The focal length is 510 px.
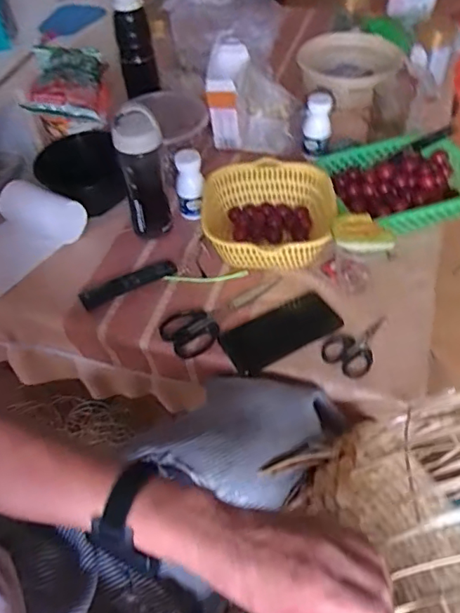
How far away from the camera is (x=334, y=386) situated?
2.136ft

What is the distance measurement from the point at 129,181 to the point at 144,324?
21.2 cm

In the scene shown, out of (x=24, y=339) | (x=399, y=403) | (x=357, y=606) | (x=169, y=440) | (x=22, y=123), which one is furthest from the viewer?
(x=22, y=123)

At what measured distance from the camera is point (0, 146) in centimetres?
108.8

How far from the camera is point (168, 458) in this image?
547 mm

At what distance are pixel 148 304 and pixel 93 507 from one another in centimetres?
36.7

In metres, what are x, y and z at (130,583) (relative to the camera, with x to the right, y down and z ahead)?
(-0.095, 0.267, 0.484)

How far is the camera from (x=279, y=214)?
0.840 meters

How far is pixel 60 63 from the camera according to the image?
0.875 metres

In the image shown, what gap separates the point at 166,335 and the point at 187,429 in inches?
6.39

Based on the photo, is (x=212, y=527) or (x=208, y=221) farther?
(x=208, y=221)

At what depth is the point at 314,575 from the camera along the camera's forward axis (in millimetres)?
360

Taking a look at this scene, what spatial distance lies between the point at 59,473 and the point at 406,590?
667 millimetres

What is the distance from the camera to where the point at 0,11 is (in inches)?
40.61

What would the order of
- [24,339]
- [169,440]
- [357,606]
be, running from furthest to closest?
[24,339] > [169,440] > [357,606]

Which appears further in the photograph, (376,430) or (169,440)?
(376,430)

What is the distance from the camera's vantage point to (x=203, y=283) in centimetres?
76.4

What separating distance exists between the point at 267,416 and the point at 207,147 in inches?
24.35

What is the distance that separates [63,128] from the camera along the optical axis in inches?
35.28

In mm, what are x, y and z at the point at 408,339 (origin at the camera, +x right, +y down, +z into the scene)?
(242, 45, 697)

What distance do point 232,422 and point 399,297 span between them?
0.332 m

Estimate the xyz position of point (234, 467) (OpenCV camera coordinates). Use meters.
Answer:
(0.005, 0.176, 0.554)
